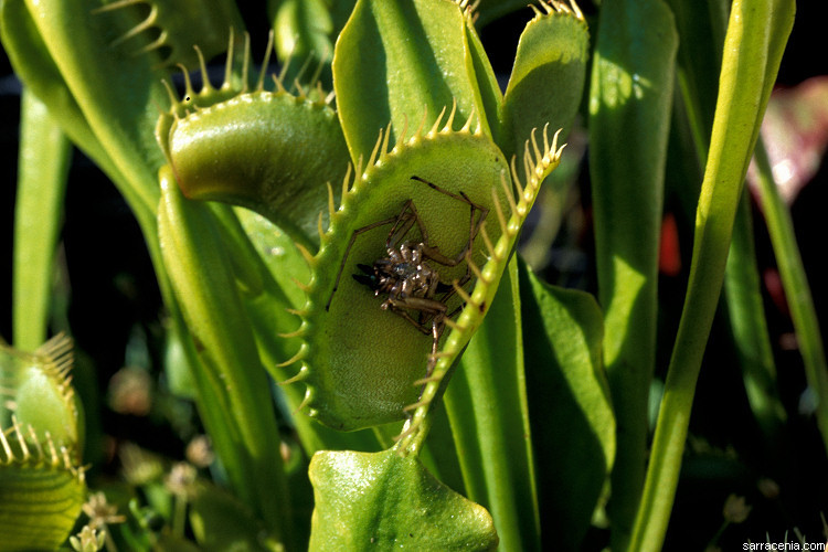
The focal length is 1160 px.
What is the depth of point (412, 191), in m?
0.097
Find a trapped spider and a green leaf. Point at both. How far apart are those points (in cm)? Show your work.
Trapped spider: at (415, 271), depth ≈ 9.5 cm
Green leaf: at (224, 357), depth ≈ 11.9 cm
Difference across the image ≈ 2.1 cm
Depth difference = 11.9 − 9.5 = 2.4 cm
Straight-line distance = √(difference across the image² + depth difference²) = √(2.1² + 2.4²) = 3.2 cm
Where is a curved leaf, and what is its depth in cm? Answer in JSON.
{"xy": [570, 402], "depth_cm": 12.1}
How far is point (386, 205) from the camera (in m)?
0.096
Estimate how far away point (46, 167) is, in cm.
15.1
